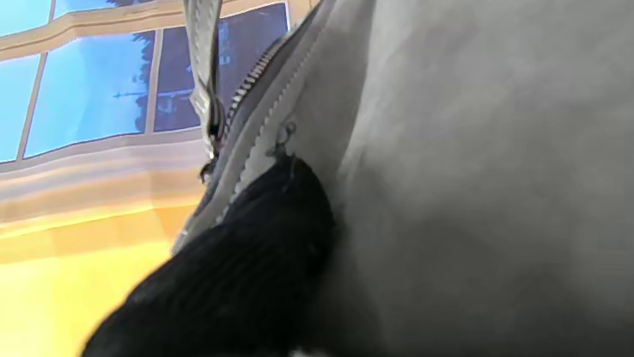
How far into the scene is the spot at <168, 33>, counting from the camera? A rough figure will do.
The spot at <168, 33> sits about 78 centimetres away.
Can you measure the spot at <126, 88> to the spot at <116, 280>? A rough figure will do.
They're about 31 centimetres apart.
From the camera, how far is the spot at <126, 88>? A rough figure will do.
It's roughly 72 centimetres from the lens.
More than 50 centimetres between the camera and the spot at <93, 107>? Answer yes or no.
Yes
